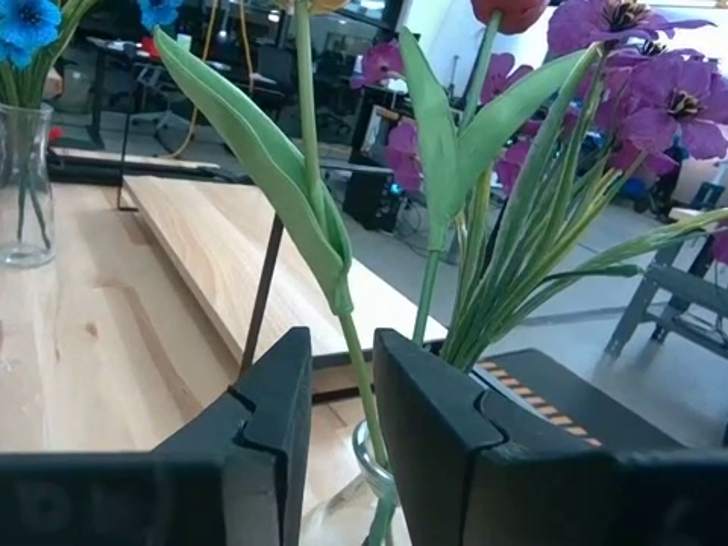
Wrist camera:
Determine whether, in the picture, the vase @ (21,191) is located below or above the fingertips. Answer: above
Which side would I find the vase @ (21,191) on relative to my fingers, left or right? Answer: left
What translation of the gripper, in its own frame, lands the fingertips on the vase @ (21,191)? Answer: left by 9.9 inches, down by 1.1 inches and forward by 12.4 inches
